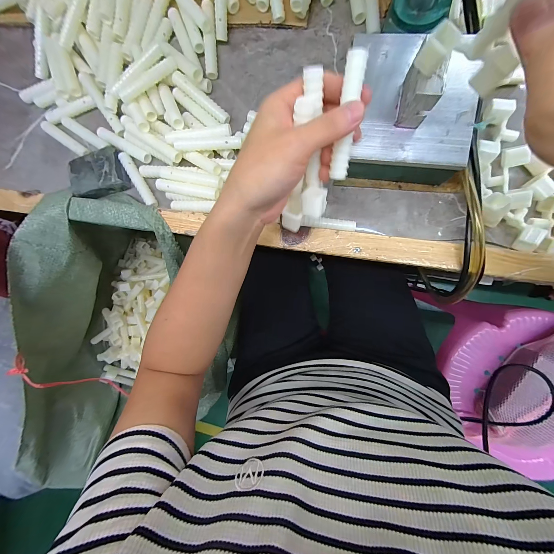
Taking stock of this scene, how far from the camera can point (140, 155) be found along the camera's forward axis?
1.030 ft

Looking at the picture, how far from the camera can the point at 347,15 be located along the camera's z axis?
282 millimetres

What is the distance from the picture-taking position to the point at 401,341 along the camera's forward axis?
15.84 inches

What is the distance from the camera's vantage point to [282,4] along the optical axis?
0.28m

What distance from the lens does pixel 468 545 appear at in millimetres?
154

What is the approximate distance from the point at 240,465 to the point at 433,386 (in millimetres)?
309

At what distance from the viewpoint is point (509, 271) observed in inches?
9.76

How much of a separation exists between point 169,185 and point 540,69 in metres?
0.32

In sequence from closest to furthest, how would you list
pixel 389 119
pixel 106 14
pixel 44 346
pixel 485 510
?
pixel 485 510
pixel 389 119
pixel 106 14
pixel 44 346

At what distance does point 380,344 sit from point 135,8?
1.923ft

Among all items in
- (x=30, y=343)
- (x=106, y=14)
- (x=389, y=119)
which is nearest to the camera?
(x=389, y=119)

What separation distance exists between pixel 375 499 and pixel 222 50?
0.50 m

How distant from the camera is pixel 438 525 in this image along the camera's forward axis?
0.17 metres

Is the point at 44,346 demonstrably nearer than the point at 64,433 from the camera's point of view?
Yes

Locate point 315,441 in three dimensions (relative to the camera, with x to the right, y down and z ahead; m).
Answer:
(0.036, 0.152, 0.223)

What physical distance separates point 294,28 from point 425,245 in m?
0.30

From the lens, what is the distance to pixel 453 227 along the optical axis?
0.27 metres

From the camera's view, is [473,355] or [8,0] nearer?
[8,0]

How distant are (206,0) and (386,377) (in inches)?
21.37

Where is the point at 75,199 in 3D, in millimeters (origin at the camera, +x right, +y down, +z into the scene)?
(-263, -102, 314)

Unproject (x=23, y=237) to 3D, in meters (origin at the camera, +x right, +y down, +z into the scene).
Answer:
(-0.328, -0.051, 0.311)

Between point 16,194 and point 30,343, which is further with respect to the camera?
point 30,343

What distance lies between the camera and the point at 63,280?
37.5 centimetres
